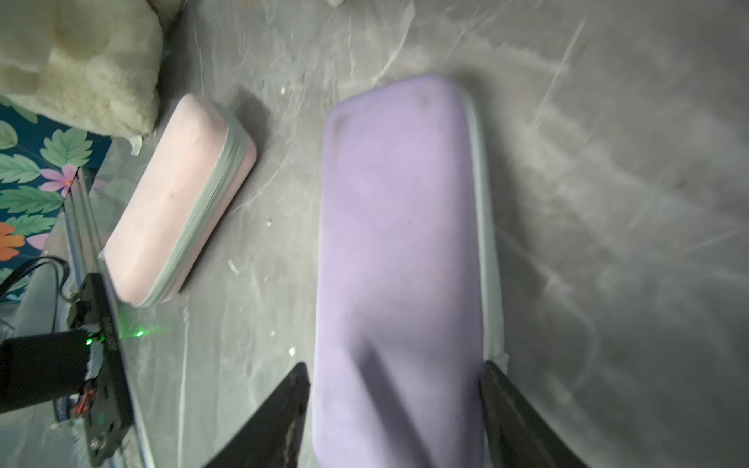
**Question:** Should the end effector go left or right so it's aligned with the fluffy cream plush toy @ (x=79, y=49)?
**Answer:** Left

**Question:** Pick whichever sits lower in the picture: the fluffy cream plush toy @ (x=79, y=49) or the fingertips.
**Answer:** The fingertips

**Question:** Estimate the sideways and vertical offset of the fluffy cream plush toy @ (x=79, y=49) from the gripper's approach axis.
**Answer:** 12.2 inches left and 4.7 inches up

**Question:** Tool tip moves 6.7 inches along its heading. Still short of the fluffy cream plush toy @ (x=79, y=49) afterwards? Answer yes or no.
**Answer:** Yes

